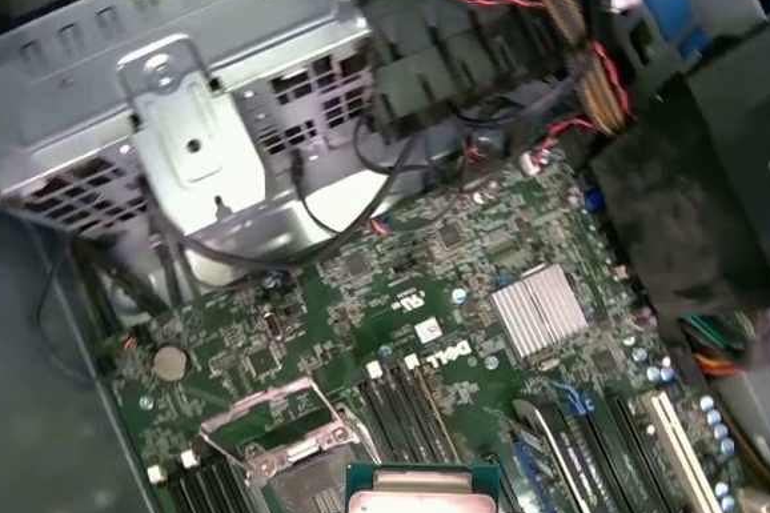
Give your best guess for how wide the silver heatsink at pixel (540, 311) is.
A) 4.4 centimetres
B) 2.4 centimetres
A)
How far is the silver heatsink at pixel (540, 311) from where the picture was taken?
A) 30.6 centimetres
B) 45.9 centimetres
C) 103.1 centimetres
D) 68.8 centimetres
A)
